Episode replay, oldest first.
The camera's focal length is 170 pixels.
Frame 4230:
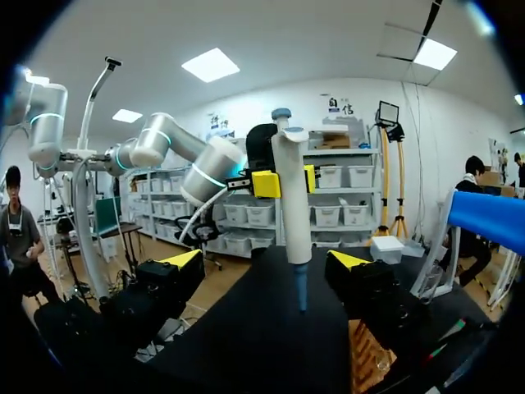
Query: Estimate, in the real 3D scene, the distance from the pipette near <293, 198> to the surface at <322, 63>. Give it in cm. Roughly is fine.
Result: 251
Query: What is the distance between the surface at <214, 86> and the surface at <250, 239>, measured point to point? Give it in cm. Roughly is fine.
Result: 242
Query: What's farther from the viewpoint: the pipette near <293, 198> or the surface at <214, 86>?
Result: surface at <214, 86>
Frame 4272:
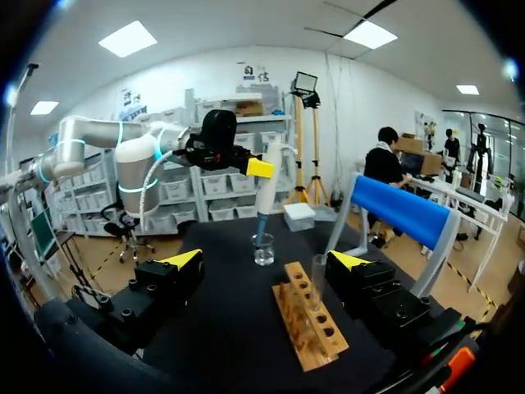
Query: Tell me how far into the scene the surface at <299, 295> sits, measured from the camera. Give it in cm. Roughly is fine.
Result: 28
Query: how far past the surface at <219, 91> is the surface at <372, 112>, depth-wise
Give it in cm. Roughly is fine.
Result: 39
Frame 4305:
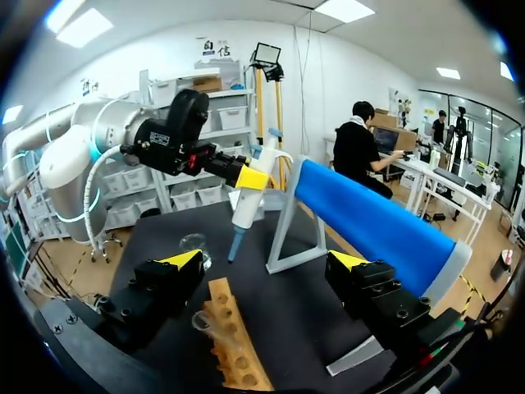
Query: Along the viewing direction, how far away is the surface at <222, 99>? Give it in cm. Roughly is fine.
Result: 192
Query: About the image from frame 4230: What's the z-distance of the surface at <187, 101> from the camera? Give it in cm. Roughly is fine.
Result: 277
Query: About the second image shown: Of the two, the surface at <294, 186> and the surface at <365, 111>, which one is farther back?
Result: surface at <365, 111>
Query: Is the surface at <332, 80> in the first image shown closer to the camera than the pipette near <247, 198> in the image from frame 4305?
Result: No.
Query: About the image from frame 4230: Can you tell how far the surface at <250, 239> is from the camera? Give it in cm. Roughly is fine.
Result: 214
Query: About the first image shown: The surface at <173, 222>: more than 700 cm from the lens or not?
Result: No.
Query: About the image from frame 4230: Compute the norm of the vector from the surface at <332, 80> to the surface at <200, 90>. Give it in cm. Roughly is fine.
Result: 215
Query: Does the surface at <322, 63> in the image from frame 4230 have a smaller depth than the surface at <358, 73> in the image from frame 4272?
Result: Yes.
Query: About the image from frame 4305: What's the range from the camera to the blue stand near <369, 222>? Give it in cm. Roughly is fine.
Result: 16
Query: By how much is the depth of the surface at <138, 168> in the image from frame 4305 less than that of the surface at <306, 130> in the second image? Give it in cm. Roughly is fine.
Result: 91
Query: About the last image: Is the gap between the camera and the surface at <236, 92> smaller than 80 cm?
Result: No.
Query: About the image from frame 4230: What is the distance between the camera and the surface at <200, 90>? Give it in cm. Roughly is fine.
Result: 243
